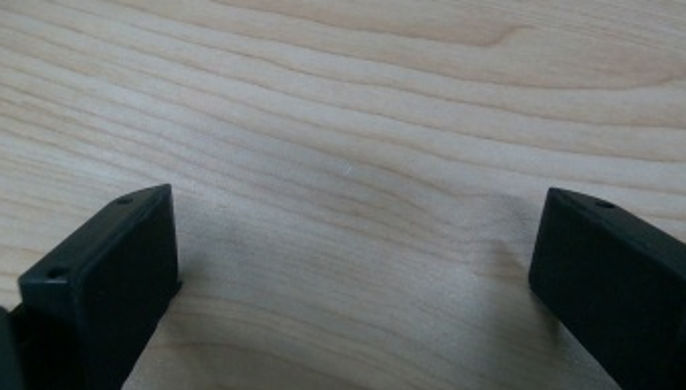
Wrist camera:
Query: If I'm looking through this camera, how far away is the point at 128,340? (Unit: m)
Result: 0.069 meters
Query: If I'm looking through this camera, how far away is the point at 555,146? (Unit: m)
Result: 0.123 meters
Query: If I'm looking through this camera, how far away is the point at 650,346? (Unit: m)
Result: 0.067 meters
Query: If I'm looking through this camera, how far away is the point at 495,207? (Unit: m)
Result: 0.113 meters
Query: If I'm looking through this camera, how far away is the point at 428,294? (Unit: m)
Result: 0.102 meters
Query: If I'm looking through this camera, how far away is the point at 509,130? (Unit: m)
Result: 0.124 meters
